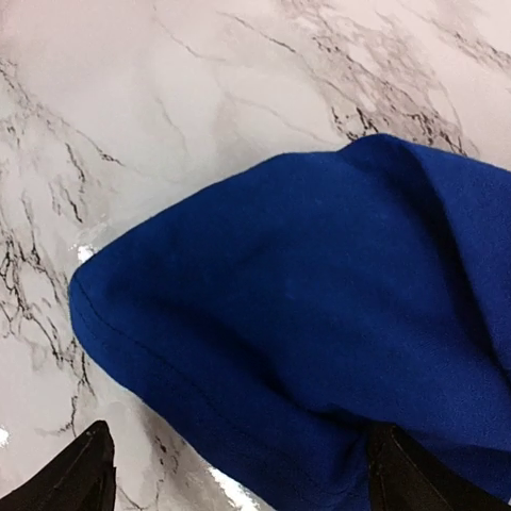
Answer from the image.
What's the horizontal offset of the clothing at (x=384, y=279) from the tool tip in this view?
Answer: My estimate is 1.5 in right.
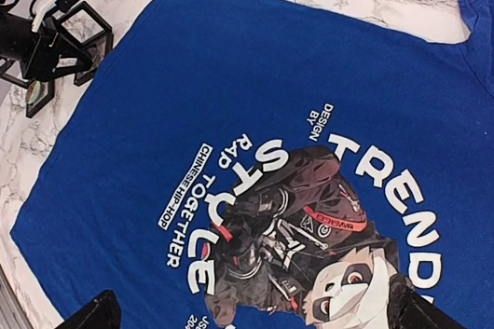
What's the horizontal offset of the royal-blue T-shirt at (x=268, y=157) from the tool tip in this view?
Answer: My estimate is 0.6 in right.
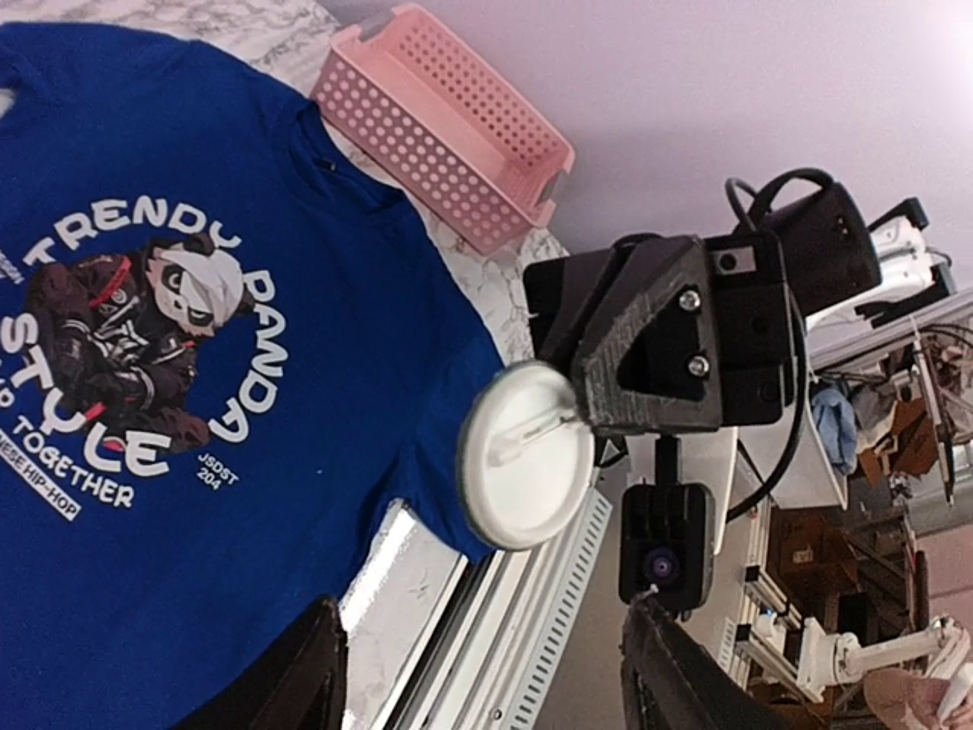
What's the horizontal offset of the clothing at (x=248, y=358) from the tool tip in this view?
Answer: My estimate is 7.0 in left.
